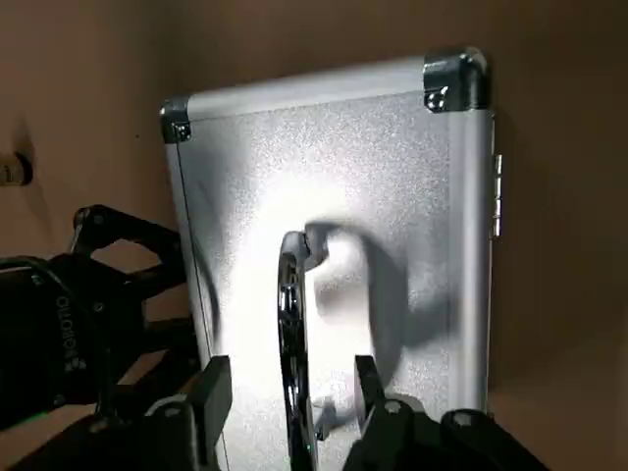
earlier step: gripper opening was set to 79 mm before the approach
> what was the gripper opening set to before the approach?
it was set to 79 mm.
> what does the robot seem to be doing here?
it looks like the gripper is lining up to grab the handle of a case.
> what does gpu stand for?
graphics processing unit
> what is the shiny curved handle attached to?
it's attached to the silver case with dark metal corners.
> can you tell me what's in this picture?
a silver case with a shiny handle and metal corners sits on a brownish surface, with black gripper fingers around the handle and another black robotic part off to the left.
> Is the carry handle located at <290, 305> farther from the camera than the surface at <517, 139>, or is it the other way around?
The surface at <517, 139>.
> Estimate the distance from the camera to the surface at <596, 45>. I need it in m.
0.237 meters.
